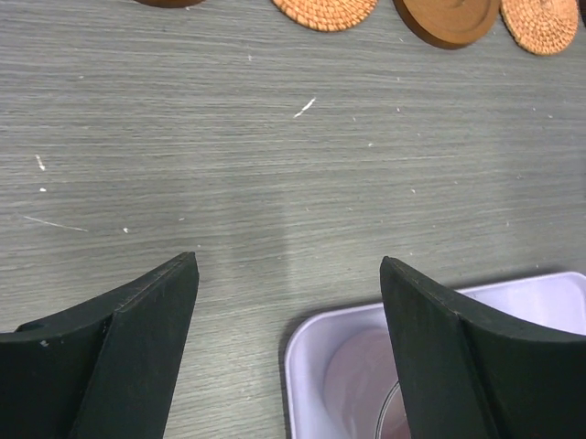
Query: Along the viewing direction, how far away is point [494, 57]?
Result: ~0.337 m
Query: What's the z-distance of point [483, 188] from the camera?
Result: ~0.322 m
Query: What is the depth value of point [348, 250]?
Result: ~0.282 m
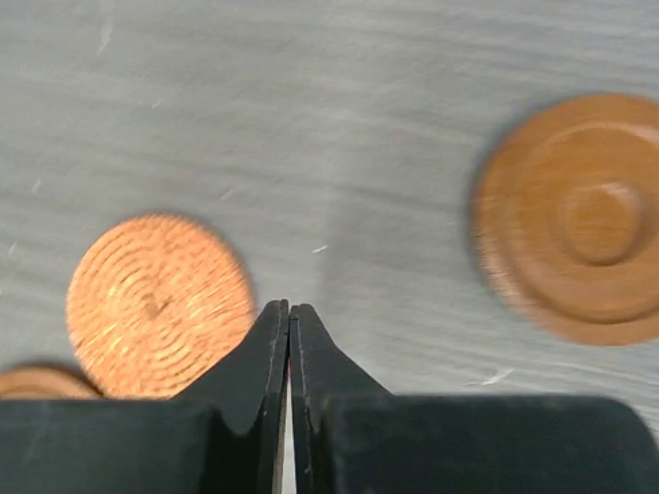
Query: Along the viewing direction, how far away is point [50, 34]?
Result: ~0.271 m
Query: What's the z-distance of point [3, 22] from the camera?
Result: ~0.273 m
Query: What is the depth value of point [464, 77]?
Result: ~0.253 m
